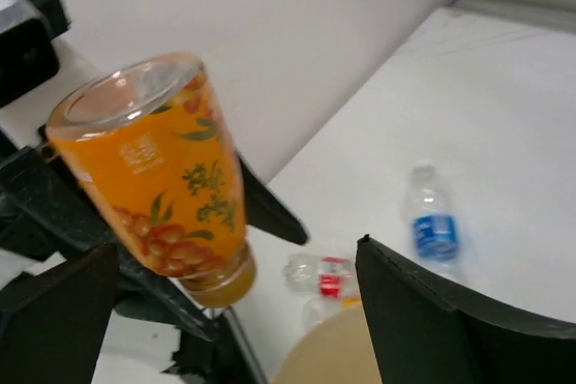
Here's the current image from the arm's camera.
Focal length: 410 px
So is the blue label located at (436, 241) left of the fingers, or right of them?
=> Right.
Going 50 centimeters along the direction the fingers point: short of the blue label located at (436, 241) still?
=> No.
